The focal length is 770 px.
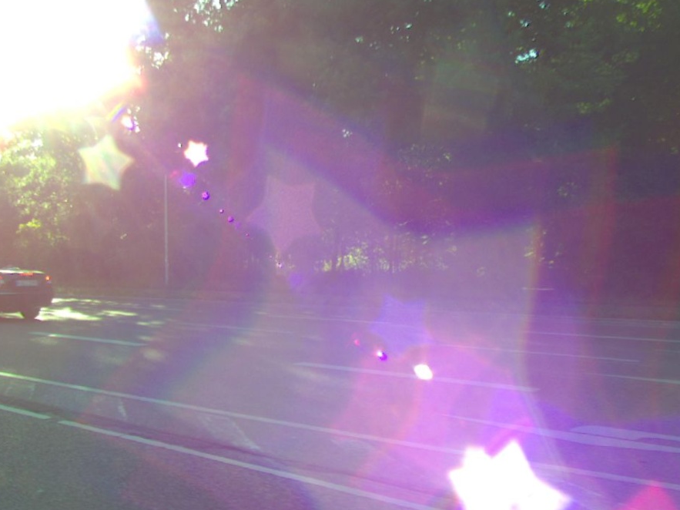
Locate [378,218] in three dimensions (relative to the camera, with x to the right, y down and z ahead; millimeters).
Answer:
(1846, -1821, 39358)

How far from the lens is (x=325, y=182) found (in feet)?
109

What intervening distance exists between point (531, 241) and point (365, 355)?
15129 mm

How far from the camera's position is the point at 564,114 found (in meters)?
15.3

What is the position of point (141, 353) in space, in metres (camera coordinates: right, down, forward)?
(-2.82, 1.35, 10.66)

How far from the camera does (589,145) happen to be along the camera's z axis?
1813 cm

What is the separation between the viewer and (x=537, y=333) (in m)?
14.7

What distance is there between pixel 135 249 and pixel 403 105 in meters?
22.6

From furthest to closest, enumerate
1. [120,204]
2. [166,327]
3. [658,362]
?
[120,204] → [166,327] → [658,362]

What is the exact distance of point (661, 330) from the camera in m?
15.2

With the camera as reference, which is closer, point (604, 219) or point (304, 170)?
point (604, 219)

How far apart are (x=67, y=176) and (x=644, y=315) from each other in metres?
25.0

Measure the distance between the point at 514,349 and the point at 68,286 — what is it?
8315mm

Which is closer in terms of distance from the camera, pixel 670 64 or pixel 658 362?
pixel 658 362

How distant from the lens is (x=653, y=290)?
2291 cm

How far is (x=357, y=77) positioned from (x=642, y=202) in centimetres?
797

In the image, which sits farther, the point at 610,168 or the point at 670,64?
the point at 670,64

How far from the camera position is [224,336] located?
13.2 meters

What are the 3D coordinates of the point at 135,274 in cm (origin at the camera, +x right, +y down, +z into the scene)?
(-982, 92, 3595)

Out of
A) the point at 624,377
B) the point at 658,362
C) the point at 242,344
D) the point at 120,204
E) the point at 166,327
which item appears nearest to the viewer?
the point at 624,377

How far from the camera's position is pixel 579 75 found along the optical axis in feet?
51.3

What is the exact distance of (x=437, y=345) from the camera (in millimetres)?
12333

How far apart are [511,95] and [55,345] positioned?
38.6 ft
